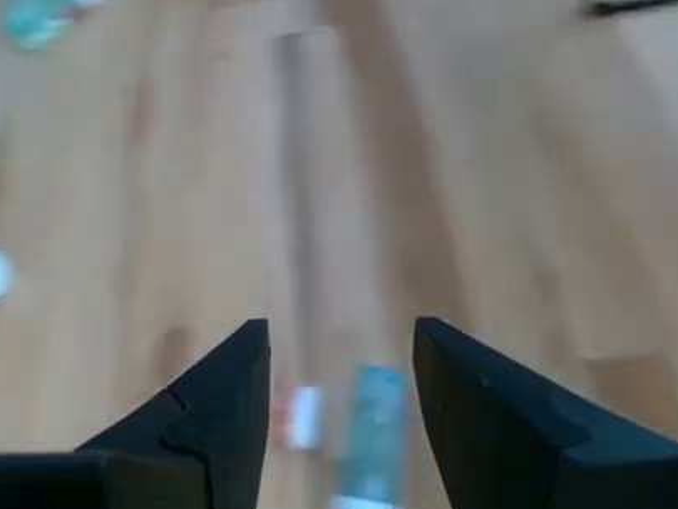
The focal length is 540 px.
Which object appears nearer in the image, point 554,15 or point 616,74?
point 616,74

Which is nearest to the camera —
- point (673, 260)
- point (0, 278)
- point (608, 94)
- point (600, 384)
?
point (600, 384)

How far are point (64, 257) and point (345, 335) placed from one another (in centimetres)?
17.2

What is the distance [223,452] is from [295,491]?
0.195m

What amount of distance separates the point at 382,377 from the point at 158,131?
21.5 centimetres

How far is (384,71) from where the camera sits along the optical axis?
351 mm

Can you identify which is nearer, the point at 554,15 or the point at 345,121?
the point at 345,121

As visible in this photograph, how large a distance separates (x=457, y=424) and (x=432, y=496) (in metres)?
0.171

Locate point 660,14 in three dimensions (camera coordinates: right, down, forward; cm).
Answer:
(20.2, -15.2, 35.3)

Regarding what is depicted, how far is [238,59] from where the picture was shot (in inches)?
14.46

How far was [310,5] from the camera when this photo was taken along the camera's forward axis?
0.385 meters

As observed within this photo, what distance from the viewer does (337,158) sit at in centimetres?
32.3

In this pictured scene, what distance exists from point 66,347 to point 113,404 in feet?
0.146

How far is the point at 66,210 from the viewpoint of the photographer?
32.1cm

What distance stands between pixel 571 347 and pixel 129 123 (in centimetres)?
29.3

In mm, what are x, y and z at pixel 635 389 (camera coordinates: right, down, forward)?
(131, 60, 251)

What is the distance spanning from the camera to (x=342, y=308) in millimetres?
279

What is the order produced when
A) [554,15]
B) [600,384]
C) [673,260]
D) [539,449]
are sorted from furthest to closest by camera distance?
1. [554,15]
2. [673,260]
3. [600,384]
4. [539,449]

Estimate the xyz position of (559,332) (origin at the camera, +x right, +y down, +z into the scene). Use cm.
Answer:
(10.4, 3.7, 26.5)

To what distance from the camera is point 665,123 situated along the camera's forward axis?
12.40 inches

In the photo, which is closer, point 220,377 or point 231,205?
point 220,377

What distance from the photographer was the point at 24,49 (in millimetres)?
392

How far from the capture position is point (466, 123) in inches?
12.85
